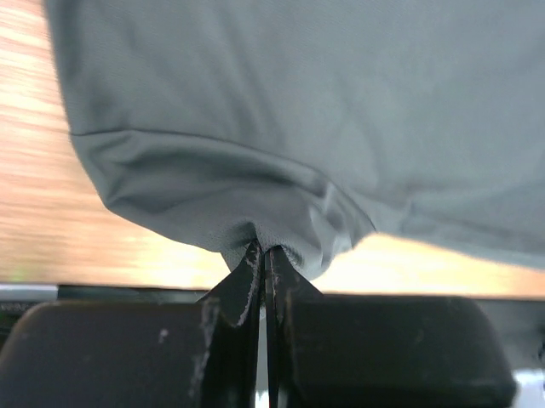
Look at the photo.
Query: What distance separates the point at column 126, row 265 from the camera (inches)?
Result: The point at column 126, row 265 sits about 7.8 in away.
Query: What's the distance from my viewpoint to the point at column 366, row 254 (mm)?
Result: Roughly 245 mm.
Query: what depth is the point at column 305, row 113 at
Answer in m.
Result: About 0.189 m from the camera.
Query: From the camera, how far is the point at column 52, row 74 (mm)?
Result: Maybe 147 mm.
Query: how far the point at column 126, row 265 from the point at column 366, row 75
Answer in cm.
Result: Estimated: 17.9 cm.
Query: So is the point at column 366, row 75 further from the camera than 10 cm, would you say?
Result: yes
